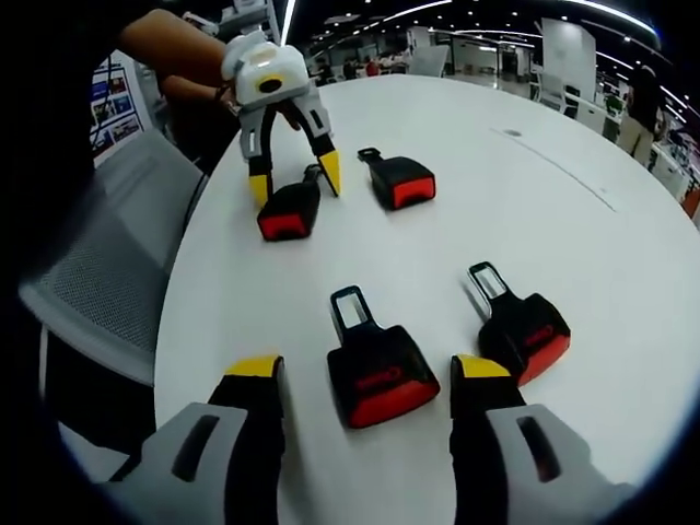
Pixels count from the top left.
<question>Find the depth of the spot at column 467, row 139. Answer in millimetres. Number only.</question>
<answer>320</answer>
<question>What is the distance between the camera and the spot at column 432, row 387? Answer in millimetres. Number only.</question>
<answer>92</answer>
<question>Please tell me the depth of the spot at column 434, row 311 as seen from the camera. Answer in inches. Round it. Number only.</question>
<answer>6</answer>
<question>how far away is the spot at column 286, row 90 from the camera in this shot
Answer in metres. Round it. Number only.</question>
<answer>0.18</answer>
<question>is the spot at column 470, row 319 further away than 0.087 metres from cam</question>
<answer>yes</answer>
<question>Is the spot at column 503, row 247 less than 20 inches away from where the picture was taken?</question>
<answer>yes</answer>
